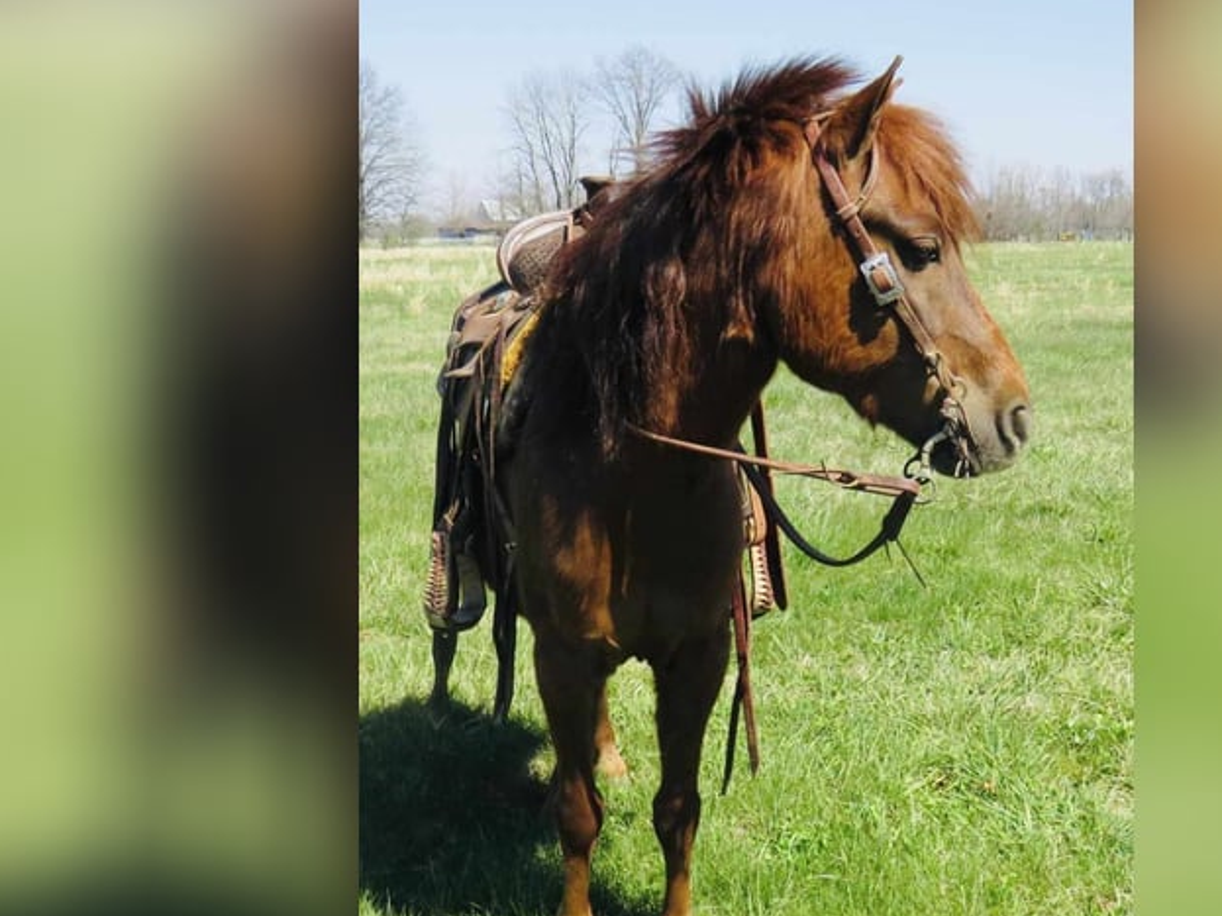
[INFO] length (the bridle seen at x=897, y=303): 0.57 metres
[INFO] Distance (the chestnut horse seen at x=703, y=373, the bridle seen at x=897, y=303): 0.35 metres
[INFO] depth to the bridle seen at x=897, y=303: 2.18 metres
